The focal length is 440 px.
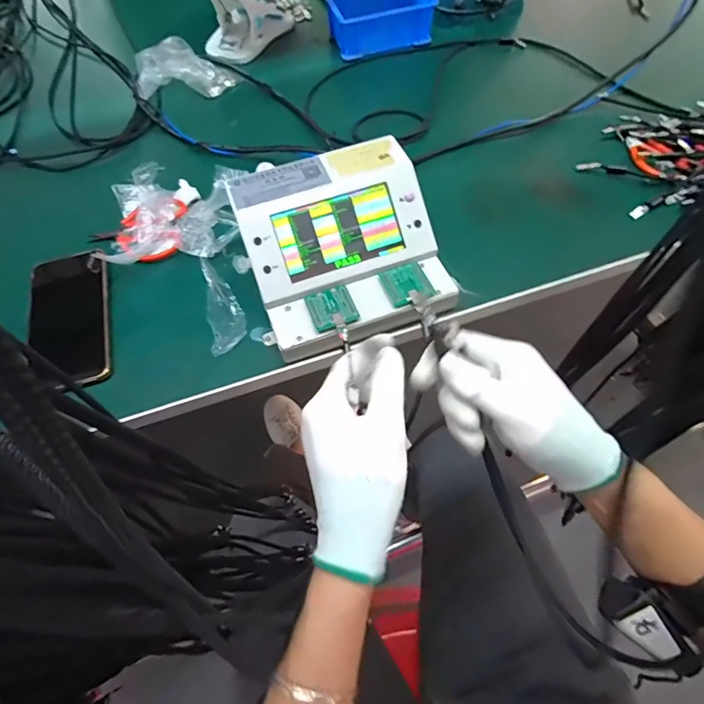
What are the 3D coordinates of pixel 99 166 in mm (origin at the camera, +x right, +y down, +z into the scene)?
(-322, -236, 549)

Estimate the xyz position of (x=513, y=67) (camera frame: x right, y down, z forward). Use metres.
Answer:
(0.244, -0.431, 0.678)

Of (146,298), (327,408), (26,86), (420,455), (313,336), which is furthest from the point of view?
(26,86)

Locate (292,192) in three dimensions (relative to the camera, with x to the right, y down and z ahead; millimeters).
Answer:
(-53, -142, 391)

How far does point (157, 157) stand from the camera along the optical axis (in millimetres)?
548

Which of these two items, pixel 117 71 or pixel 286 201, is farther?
pixel 117 71

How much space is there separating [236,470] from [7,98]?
62.4cm

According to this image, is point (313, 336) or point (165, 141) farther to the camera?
point (165, 141)

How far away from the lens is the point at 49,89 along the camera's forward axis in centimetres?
61.6

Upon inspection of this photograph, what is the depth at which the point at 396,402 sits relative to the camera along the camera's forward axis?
0.28 meters

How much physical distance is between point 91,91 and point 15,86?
0.396 ft

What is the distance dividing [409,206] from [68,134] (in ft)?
1.60

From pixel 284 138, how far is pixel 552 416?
54.8cm

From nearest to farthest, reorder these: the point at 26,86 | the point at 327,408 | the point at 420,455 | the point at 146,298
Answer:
the point at 327,408 < the point at 146,298 < the point at 420,455 < the point at 26,86

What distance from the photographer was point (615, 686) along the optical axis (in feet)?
1.38

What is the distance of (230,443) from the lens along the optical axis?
0.66 metres

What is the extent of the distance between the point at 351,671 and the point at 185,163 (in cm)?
55.0

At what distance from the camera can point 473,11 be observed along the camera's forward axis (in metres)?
0.68

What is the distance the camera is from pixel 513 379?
1.033 feet

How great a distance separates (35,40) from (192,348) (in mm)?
675

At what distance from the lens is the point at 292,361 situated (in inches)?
15.49

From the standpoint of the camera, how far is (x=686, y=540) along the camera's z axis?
0.992 feet
